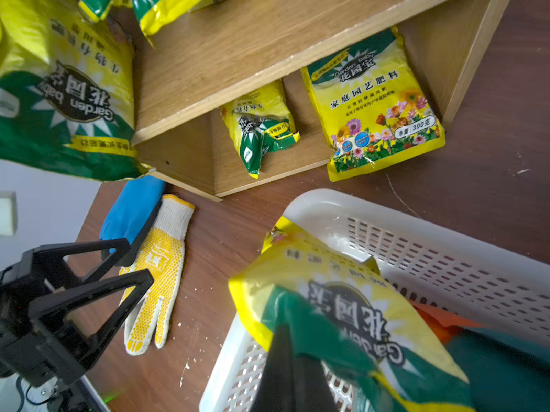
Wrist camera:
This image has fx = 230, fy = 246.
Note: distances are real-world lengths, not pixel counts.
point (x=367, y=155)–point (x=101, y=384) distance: 0.527 meters
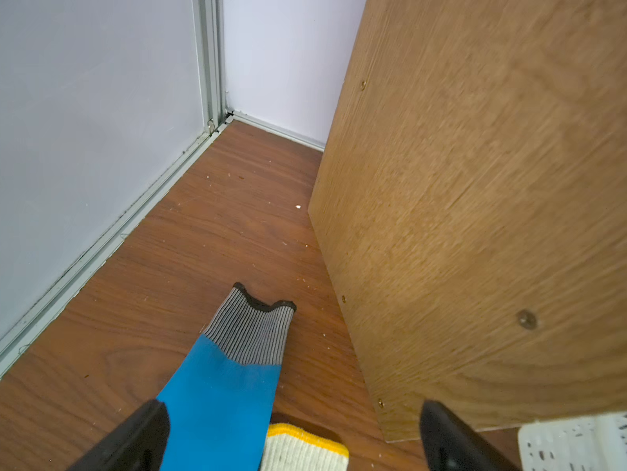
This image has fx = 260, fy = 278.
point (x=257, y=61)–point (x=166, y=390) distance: 0.436 meters
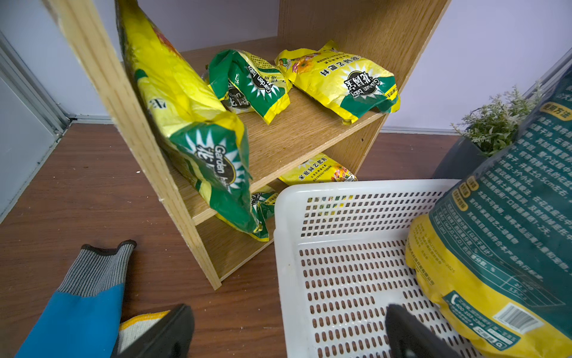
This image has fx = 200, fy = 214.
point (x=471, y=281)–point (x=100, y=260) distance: 0.476 meters
